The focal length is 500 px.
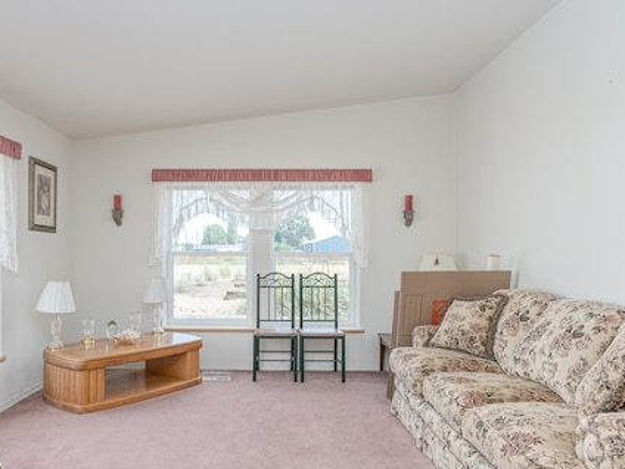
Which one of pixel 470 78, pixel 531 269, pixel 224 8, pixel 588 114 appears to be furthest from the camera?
pixel 470 78

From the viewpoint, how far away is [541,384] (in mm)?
2597

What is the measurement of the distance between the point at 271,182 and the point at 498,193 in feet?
6.33

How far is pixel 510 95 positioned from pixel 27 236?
3.81m

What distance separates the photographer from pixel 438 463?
261 cm

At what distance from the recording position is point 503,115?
396cm

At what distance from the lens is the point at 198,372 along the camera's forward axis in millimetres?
4100

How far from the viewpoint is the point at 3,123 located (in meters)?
3.39

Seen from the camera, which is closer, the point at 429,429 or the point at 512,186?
the point at 429,429

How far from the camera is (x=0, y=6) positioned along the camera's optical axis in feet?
7.08

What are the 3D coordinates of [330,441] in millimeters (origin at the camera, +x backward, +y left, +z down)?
(-2954, -103, 1225)

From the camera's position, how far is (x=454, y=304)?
3589mm

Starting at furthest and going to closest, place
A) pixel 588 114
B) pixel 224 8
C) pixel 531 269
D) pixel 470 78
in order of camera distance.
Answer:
1. pixel 470 78
2. pixel 531 269
3. pixel 588 114
4. pixel 224 8

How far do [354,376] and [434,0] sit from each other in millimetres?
3076

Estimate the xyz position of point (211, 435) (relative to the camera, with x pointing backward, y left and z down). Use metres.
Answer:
(-2.98, 0.62, 1.23)

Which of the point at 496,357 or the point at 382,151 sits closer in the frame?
the point at 496,357

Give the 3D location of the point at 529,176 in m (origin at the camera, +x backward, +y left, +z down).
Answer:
(-3.61, -1.48, -0.40)

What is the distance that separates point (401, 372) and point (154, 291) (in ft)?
7.20

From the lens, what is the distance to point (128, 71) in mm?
3119

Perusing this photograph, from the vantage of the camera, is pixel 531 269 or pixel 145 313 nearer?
pixel 531 269

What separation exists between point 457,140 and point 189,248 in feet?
8.97

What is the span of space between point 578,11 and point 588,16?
11cm

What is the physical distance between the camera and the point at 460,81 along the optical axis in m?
4.53
